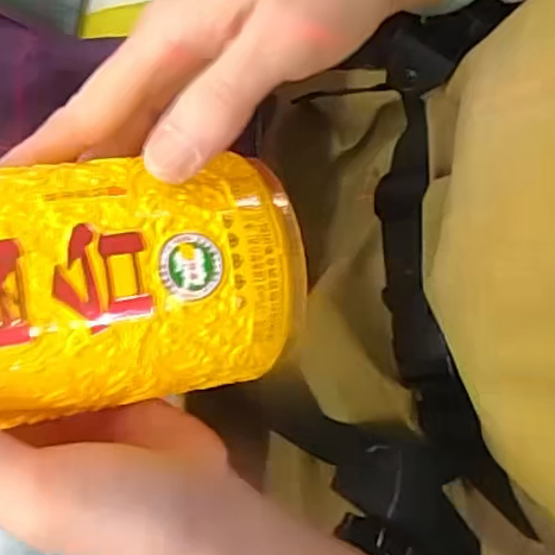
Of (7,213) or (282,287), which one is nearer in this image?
(7,213)

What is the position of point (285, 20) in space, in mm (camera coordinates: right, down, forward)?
(2, -78, 201)

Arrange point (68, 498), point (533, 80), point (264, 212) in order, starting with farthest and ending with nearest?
1. point (533, 80)
2. point (264, 212)
3. point (68, 498)

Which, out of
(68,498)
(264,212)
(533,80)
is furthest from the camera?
(533,80)

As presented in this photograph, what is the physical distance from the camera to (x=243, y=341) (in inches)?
8.84

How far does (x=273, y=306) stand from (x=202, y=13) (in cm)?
9.8

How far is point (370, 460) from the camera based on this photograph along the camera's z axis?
29.6cm

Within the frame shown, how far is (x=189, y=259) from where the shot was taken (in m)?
0.207

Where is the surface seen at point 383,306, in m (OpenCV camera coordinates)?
(0.058, 0.015, 0.410)

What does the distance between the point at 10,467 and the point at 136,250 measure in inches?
2.75

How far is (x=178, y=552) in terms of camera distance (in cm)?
19.9

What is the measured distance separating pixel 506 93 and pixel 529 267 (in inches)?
2.68

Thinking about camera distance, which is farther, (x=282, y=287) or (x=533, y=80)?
(x=533, y=80)

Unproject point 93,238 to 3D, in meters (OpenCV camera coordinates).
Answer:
(-0.056, -0.012, 0.195)

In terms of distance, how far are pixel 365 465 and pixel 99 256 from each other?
155 millimetres

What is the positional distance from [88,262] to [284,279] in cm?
6.6

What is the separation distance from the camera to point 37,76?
32.1 cm

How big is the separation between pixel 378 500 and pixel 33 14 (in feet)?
1.008

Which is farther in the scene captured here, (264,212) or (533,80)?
(533,80)

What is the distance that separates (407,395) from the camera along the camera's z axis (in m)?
0.408

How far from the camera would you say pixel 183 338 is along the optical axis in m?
0.212

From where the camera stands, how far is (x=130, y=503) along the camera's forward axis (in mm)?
193

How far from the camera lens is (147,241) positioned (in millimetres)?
203
